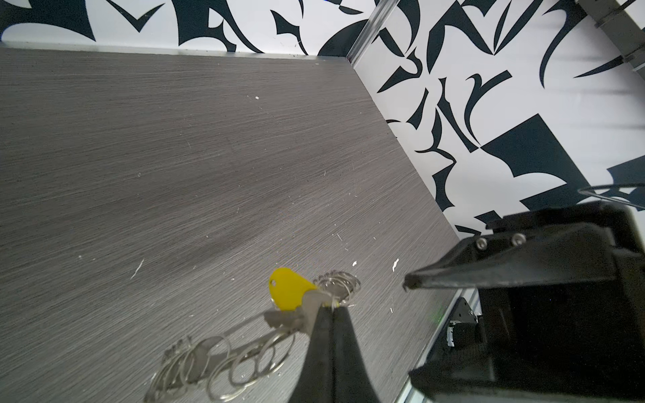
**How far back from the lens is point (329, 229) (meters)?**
0.454

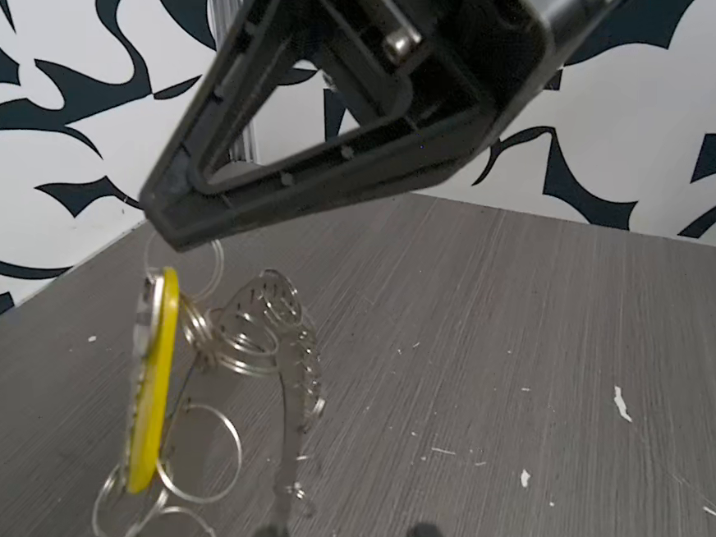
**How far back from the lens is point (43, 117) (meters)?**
0.577

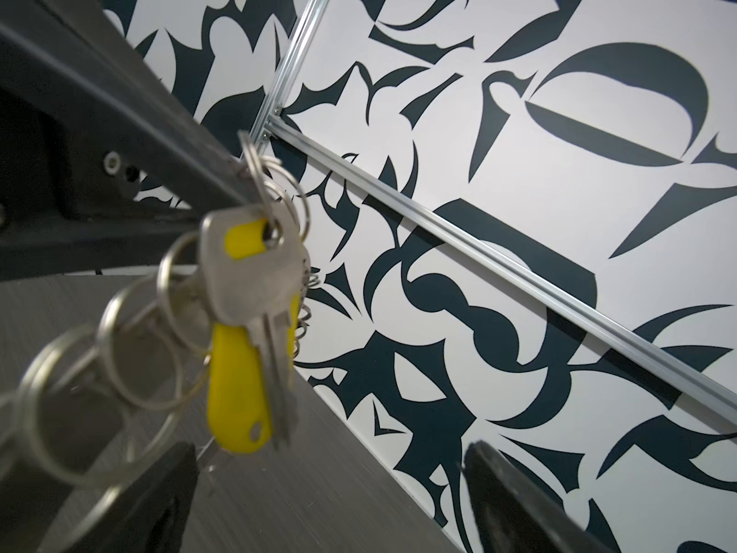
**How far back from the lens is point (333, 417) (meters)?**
0.618

